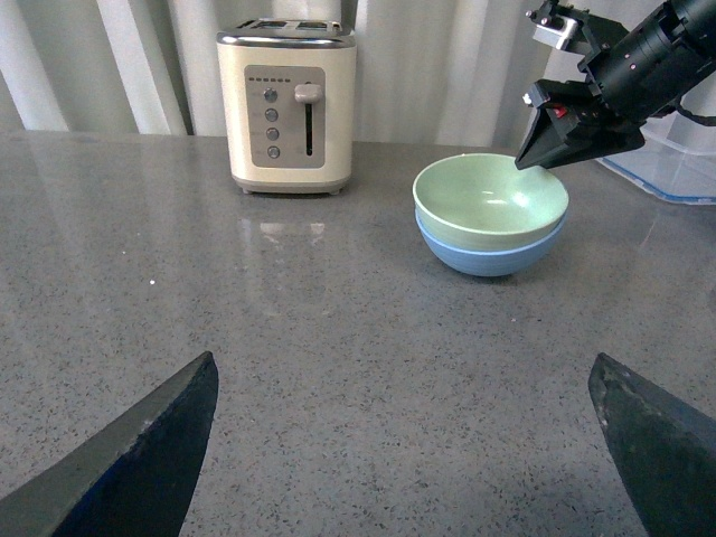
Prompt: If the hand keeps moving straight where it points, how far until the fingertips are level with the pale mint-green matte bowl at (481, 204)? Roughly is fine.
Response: 37 centimeters.

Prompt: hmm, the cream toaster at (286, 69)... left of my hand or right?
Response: Left.

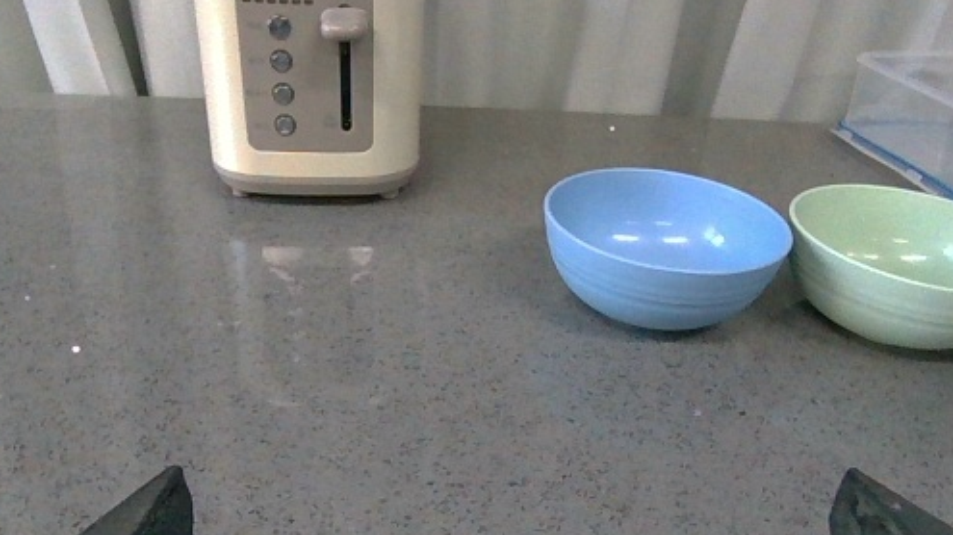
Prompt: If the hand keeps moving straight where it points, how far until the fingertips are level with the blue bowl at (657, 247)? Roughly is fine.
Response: 37 centimeters.

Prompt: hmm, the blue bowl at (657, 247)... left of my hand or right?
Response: Right.

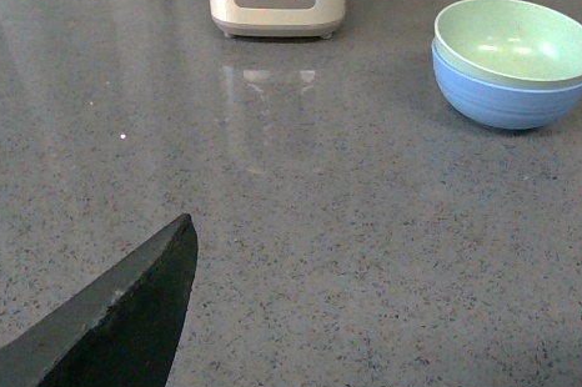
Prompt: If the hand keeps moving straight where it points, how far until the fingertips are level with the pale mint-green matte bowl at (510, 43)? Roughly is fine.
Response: 39 centimeters.

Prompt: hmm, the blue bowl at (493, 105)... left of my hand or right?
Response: Right.

